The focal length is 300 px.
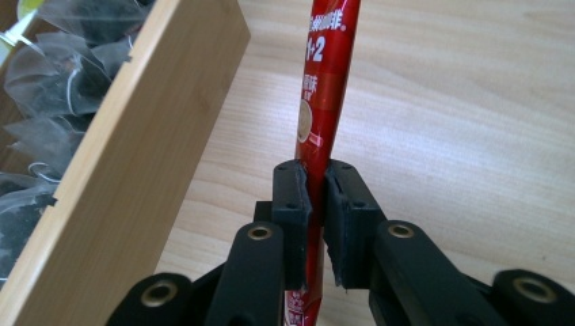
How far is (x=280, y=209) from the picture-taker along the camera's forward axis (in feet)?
0.244

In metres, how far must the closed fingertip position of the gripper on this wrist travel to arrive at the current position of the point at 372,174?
0.075

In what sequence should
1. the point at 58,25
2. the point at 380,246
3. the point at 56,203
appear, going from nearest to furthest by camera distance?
the point at 380,246 → the point at 56,203 → the point at 58,25

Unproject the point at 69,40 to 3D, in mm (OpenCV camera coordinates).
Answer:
(-111, -63, 149)

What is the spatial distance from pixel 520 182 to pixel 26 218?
0.822ft

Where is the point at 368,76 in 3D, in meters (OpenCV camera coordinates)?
(0.054, -0.058, 0.195)

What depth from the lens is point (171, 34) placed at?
0.475 feet

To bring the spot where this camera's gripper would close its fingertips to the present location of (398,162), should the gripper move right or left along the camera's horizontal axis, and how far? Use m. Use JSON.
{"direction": "right", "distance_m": 0.057}

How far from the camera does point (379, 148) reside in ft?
0.587

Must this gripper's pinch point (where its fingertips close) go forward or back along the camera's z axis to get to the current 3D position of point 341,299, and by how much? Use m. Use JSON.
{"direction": "forward", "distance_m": 0.045}

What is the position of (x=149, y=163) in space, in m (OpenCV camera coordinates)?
(-0.071, 0.000, 0.153)

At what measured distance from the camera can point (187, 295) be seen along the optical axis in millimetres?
56

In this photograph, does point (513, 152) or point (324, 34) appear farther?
point (513, 152)

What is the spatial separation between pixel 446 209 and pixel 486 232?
0.072 ft

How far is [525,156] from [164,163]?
20.2 cm

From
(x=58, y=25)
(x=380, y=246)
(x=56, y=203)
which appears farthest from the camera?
(x=58, y=25)

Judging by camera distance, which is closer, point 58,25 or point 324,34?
point 324,34

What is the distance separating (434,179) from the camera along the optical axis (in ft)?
0.552

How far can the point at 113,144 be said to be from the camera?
5.03 inches

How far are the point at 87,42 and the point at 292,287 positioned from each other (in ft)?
0.530

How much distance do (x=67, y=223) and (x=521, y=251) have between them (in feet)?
0.696

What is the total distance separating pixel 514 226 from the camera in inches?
6.08

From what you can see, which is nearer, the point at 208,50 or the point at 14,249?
the point at 14,249

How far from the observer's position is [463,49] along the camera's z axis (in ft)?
0.623

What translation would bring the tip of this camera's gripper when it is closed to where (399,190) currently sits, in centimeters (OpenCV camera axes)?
(5.6, 0.7, 5.7)

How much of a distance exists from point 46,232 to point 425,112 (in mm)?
200

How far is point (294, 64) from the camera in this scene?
208 millimetres
